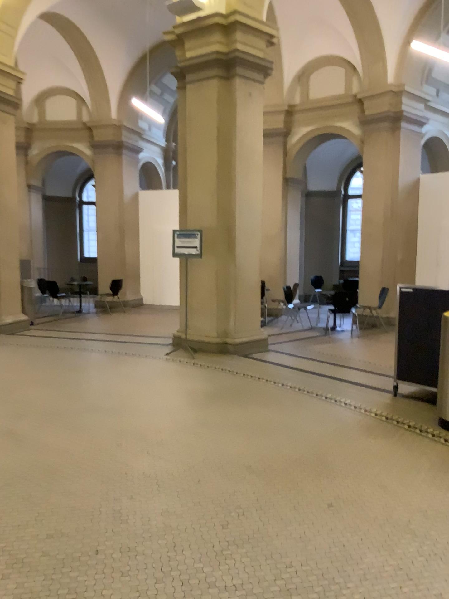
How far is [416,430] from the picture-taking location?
13.8 feet

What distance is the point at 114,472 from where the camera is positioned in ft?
11.2

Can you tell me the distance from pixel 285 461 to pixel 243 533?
3.17 feet

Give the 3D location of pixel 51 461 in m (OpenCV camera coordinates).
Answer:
(-1.24, 1.16, 3.58)

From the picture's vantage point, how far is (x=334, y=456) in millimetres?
3703

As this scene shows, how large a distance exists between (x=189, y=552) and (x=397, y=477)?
157 cm

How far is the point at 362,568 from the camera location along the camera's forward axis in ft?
8.00

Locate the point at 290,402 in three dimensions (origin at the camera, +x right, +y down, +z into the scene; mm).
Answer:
(637, 1033, 4961)

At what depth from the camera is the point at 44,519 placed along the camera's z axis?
2830 mm

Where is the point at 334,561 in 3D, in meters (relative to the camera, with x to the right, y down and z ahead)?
(0.54, 1.31, 2.49)

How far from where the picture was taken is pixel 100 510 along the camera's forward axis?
2928mm

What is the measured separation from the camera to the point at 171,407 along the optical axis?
480cm

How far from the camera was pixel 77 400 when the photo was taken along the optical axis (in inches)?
194

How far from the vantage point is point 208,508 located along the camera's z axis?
2.97 metres
